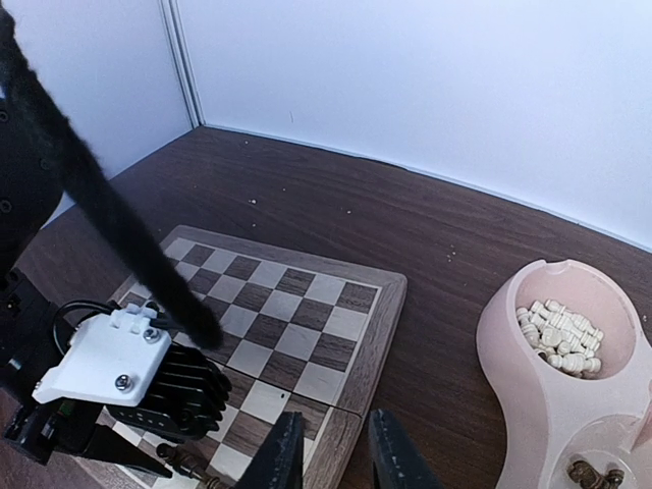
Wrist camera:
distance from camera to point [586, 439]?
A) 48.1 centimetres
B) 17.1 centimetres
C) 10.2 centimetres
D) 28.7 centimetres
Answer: B) 17.1 centimetres
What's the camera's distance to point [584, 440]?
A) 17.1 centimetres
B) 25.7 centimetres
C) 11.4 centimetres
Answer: A) 17.1 centimetres
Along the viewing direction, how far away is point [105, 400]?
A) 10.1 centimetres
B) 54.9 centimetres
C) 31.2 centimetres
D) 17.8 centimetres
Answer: A) 10.1 centimetres
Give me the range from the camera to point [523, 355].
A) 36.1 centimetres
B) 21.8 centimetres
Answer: B) 21.8 centimetres
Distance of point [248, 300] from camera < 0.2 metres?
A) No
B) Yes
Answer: A) No
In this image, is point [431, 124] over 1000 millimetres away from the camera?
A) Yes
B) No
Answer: B) No
